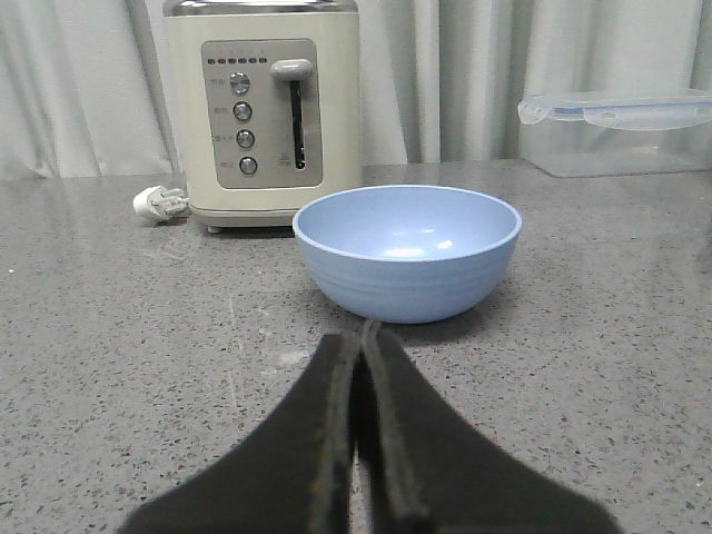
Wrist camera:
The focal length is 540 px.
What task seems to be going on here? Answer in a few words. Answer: Reaching for the blue bowl
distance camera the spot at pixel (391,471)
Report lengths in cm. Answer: The camera is 6.9 cm from the spot at pixel (391,471).
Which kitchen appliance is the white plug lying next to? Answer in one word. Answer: Toaster
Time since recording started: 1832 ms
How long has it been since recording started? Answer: It has been 1832 ms since recording started.
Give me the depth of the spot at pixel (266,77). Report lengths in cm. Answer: Somewhere near 39.9 cm.
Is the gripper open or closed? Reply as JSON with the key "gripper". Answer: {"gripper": "closed"}
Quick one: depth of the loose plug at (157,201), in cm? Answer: It's roughly 47.8 cm from the lens.
